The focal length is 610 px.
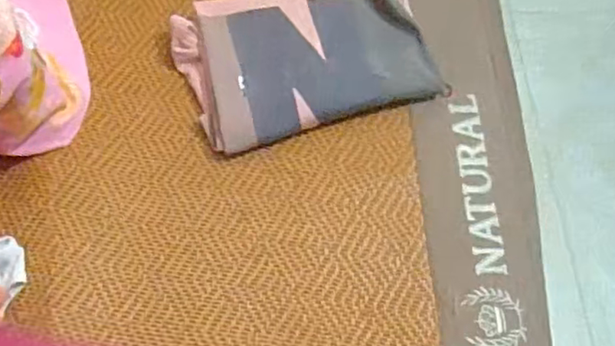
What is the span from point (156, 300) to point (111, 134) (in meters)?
0.17

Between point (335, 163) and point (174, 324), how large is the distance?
0.688 ft

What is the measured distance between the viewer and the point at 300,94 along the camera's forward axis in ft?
1.92

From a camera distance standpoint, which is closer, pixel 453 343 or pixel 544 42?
pixel 453 343

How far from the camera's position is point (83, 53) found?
0.63 meters

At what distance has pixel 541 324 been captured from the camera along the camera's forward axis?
55.7 cm

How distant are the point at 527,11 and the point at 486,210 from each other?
96.1cm

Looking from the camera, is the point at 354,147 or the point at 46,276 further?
the point at 354,147

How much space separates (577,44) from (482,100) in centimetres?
87.8

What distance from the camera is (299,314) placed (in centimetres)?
53.9

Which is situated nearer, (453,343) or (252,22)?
(453,343)

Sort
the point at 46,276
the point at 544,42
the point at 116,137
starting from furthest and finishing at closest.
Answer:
the point at 544,42 > the point at 116,137 > the point at 46,276

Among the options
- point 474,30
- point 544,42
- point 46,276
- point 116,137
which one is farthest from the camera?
point 544,42

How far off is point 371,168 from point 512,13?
0.96 m

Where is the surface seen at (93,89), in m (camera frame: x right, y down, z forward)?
(-0.216, -0.084, 0.611)

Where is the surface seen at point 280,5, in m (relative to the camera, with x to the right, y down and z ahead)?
(-0.028, -0.171, 0.627)

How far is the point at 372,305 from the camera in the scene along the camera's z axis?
544 millimetres

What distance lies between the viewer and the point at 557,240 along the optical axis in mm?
1124

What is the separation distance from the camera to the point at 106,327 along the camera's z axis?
0.53 meters

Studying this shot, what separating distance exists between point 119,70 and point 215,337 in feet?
0.94

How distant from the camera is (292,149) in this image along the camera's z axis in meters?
0.60

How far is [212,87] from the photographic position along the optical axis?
0.60 meters

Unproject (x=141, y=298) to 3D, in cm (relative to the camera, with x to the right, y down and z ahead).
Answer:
(-14.6, 11.1, 53.8)
